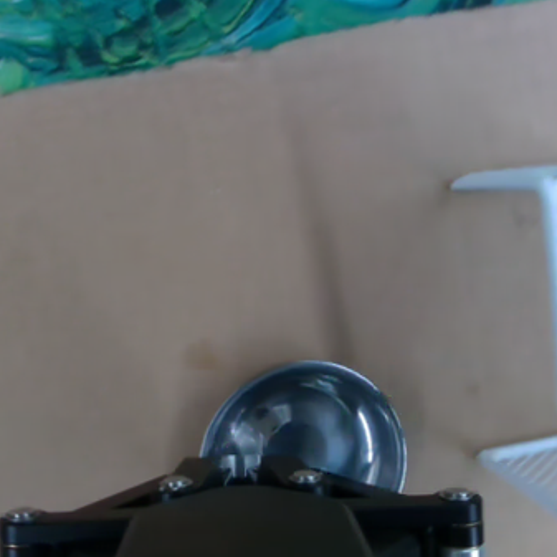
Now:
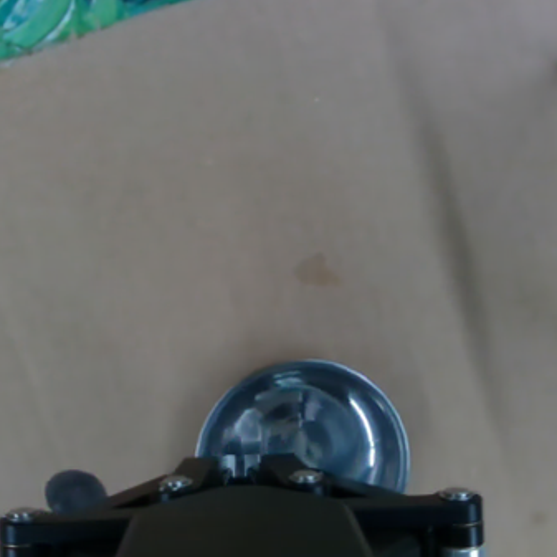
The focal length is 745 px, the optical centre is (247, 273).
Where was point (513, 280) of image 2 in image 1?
[388, 382]
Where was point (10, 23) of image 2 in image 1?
out of view
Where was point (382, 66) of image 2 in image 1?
[283, 166]
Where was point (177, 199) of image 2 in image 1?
[66, 273]
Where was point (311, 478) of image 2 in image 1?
on the gripper
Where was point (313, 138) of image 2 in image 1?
[210, 227]
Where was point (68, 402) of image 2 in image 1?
out of view
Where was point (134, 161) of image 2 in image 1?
[25, 231]
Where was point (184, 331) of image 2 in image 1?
[58, 408]
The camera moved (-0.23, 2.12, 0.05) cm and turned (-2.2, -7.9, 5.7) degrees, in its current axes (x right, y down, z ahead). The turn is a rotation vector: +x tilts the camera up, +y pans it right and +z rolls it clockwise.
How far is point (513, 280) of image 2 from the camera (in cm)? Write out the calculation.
Match in image 1: (388, 382)
Lens distortion: small
Without the rotation = (388, 382) rotated by (2.2, 7.9, -5.7) degrees = (506, 336)
Parallax in y = 336 − 280 = 56 px
Pixels from centre = 336 − 273 = 63 px
Depth = (focal length × move down − pixels from centre × move ahead) ÷ parallax = (745 × 2.12 − 63 × 0.05) ÷ 56 = (1579.4 − 3.15) ÷ 56 = 1576.25 ÷ 56 = 28.1 cm
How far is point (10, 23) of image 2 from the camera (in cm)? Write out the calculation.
Match in image 1: out of view, so can't triangulate
Depth by eye ≈ 26.0 cm
